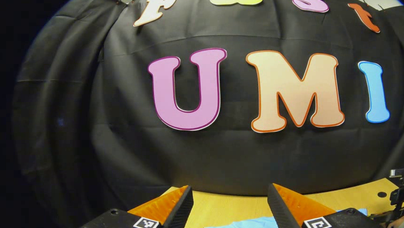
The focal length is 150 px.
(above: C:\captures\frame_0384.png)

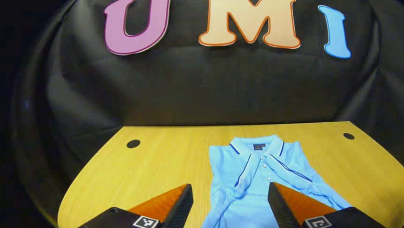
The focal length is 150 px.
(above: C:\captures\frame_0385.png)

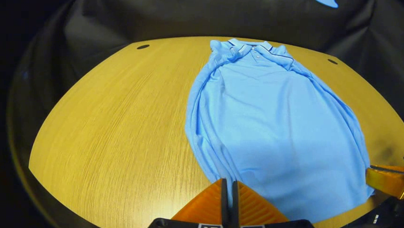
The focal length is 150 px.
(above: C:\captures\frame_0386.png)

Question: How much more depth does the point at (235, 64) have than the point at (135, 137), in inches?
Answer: About 5.7 inches further away.

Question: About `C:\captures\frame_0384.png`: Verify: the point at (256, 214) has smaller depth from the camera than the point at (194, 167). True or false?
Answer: True.

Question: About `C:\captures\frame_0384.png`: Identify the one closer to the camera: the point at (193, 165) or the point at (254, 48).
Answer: the point at (254, 48)

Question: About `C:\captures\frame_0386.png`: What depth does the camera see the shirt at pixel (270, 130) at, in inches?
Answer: Roughly 7.4 inches from the viewpoint.

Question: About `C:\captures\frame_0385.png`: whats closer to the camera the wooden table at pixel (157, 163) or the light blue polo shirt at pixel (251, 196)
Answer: Should be the light blue polo shirt.

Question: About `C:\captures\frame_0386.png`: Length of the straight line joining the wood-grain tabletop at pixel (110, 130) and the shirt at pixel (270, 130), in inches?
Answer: Around 9.6 inches.

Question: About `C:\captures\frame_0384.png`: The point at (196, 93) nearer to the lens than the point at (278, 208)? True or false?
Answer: False.

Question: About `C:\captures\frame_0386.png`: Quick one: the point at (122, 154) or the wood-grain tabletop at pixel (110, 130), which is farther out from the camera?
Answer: The wood-grain tabletop at pixel (110, 130), by depth.

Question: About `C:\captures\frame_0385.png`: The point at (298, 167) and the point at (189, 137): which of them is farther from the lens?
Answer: the point at (189, 137)

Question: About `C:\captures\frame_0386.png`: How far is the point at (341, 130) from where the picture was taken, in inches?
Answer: It's roughly 6.7 inches from the lens.

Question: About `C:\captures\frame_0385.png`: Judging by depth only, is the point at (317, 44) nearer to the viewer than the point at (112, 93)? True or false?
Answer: True.

